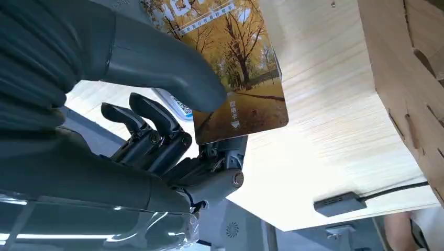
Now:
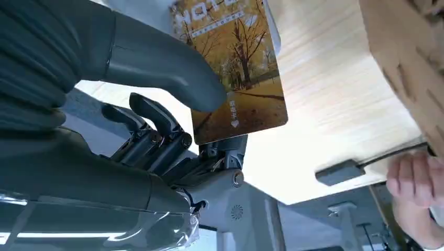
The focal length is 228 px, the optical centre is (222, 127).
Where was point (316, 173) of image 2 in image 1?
[314, 203]
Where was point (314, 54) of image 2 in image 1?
[317, 89]
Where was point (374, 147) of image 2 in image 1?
[376, 181]
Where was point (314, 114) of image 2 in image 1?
[315, 146]
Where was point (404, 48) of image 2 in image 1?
[413, 101]
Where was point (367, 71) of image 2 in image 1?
[371, 108]
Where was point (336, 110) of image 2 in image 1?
[338, 144]
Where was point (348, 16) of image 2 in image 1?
[354, 55]
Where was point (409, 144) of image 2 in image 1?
[413, 181]
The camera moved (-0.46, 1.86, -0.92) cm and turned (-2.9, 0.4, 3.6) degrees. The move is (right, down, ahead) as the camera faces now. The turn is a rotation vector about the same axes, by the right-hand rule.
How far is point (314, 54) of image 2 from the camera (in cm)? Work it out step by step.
Match in image 1: (317, 89)
Lens distortion: small
Without the rotation = (317, 89) rotated by (2.9, -0.4, -3.6) degrees = (313, 71)
Parallax in y = 71 - 54 = 17 px
Pixels from centre = 71 - 127 = -56 px
Depth = (focal length · move down - pixels from centre · move ahead) / parallax = (228 · 1.86 - (-56) · (-0.92)) / 17 = (424.08 - 51.52) / 17 = 372.56 / 17 = 21.9 cm
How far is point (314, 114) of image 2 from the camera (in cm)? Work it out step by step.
Match in image 1: (315, 146)
Lens distortion: small
Without the rotation = (315, 146) rotated by (2.9, -0.4, -3.6) degrees = (314, 129)
Parallax in y = 129 - 114 = 15 px
Pixels from centre = 129 - 127 = 2 px
Depth = (focal length · move down - pixels from centre · move ahead) / parallax = (228 · 1.86 - 2 · (-0.92)) / 15 = (424.08 - (-1.84)) / 15 = 425.92 / 15 = 28.4 cm
